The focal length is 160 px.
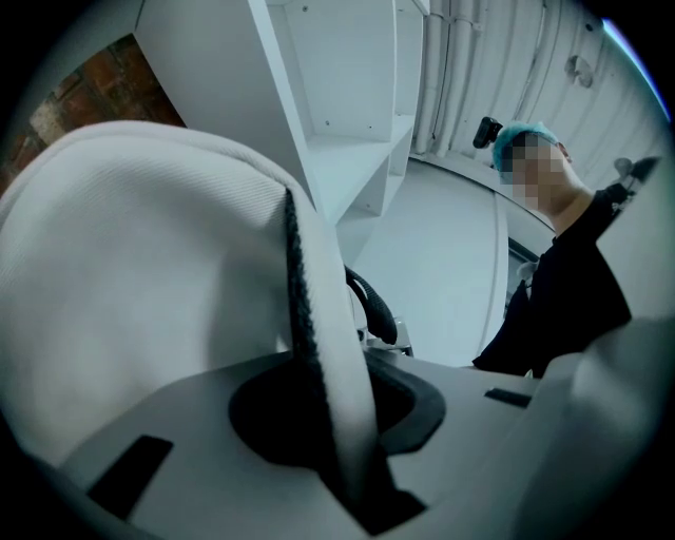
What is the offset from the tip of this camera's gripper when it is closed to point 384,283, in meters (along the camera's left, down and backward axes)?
(-0.245, 0.023, -0.721)

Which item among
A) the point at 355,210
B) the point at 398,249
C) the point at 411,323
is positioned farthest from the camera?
the point at 398,249

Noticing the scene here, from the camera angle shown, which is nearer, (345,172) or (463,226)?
(345,172)

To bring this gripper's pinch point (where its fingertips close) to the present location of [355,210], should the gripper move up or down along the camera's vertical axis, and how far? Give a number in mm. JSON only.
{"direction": "up", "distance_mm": 287}

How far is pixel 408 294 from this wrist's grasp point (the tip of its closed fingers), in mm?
776

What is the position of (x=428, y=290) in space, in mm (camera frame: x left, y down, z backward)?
(-490, 116, -782)

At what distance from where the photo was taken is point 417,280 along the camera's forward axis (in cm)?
81.4

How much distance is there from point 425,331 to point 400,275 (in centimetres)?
32.0

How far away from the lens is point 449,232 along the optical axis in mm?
909

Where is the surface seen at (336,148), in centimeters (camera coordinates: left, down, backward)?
(0.1, -30.1, -34.1)

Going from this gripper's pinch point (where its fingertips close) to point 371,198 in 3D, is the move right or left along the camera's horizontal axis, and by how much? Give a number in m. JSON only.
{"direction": "right", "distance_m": 0.115}

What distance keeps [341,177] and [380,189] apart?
0.799ft

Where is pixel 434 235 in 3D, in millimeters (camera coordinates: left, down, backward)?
(-615, -212, -912)

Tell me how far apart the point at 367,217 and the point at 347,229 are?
0.309 feet

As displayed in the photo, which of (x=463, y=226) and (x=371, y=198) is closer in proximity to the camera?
(x=371, y=198)

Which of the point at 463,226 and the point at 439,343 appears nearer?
the point at 439,343

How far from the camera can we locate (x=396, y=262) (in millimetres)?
872

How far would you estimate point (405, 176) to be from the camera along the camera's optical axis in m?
1.17

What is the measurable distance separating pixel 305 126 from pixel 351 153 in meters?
0.19

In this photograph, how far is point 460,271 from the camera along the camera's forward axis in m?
0.80

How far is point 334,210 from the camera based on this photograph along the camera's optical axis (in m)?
0.26

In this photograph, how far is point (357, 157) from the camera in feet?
1.04

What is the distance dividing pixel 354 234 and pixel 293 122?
1.549ft

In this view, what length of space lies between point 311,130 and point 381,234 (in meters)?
0.70

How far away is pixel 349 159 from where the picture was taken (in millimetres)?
316

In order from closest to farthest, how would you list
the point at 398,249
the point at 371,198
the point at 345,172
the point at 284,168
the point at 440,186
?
the point at 284,168 < the point at 345,172 < the point at 371,198 < the point at 398,249 < the point at 440,186

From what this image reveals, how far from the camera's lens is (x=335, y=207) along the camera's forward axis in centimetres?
26.0
